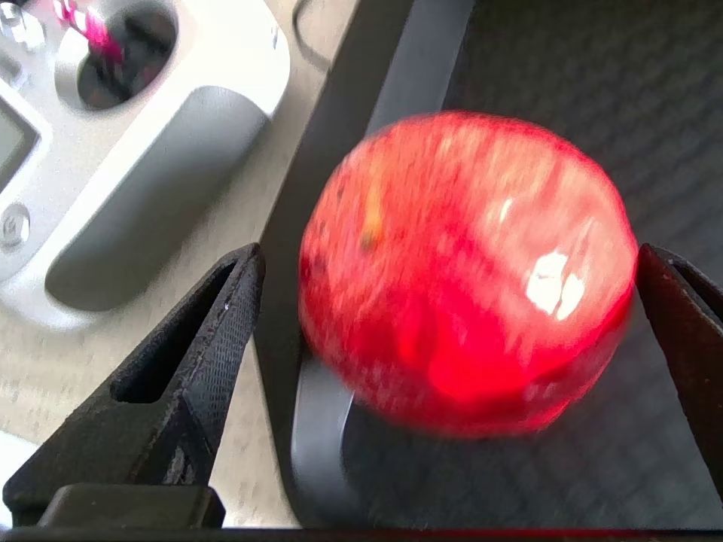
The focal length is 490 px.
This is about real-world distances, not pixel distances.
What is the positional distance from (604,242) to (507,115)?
102 millimetres

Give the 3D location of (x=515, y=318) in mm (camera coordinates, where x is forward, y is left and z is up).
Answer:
(93, -31, -9)

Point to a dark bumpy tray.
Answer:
(680, 150)

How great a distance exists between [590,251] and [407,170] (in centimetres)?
4.2

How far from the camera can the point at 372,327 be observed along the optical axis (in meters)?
0.10

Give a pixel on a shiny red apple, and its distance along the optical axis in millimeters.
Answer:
[465,271], 95 millimeters

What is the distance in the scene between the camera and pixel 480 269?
0.09 m

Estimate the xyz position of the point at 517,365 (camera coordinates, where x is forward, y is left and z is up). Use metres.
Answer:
(0.094, -0.031, -0.019)

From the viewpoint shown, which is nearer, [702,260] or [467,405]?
[467,405]

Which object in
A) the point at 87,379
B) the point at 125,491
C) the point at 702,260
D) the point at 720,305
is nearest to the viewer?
the point at 125,491

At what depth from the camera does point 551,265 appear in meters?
0.09

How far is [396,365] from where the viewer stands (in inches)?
3.99

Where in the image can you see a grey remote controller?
(100, 150)

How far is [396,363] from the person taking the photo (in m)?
0.10

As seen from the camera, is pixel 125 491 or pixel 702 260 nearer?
pixel 125 491

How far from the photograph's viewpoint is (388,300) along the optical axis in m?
0.10

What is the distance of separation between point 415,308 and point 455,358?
0.51 inches

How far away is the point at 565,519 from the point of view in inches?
5.19

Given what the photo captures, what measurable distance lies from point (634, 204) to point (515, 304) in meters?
0.09

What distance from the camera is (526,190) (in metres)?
0.10
